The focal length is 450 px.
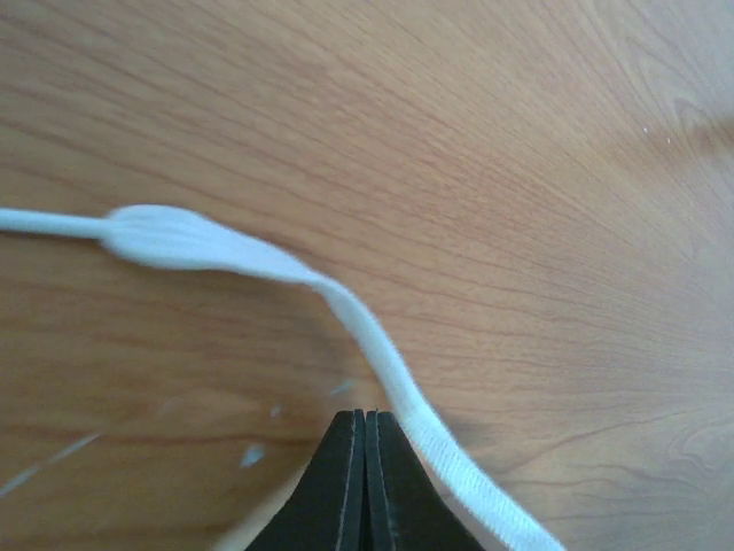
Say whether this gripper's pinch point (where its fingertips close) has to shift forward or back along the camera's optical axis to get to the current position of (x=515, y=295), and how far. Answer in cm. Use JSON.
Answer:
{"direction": "forward", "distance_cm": 5.3}

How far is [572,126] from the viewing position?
17.3 cm

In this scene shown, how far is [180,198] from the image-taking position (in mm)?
79

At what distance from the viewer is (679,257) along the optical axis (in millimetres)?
258

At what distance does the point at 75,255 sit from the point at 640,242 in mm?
237

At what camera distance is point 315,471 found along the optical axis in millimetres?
68

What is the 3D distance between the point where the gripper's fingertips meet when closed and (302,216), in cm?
4.9

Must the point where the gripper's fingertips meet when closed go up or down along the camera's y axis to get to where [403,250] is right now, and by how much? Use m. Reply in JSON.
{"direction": "up", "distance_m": 0.041}

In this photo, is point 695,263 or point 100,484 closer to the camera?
point 100,484

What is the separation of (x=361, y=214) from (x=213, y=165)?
0.119 feet

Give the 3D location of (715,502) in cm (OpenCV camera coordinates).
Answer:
(24.7, 15.7, 31.2)

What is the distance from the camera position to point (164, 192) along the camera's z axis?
0.255ft

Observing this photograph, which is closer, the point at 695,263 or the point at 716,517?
the point at 695,263

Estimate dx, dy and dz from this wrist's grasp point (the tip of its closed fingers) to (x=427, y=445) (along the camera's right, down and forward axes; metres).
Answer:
(0.016, 0.010, 0.024)

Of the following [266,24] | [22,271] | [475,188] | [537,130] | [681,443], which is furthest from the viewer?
[681,443]

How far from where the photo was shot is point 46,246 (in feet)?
0.220

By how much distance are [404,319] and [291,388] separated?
0.035 m

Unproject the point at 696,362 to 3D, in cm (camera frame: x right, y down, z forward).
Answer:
(21.3, 5.4, 28.3)

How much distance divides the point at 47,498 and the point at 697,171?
351 millimetres

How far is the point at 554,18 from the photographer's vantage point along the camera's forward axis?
0.164 m

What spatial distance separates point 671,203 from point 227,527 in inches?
10.74

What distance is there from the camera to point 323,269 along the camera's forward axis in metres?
0.099

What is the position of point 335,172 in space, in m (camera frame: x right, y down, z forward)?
(-0.006, -0.024, 0.101)

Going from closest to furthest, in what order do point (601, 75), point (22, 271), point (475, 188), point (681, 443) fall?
point (22, 271), point (475, 188), point (601, 75), point (681, 443)

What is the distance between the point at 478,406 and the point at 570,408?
0.200ft

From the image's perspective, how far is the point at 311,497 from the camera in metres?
0.061

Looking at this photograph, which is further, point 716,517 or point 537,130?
point 716,517
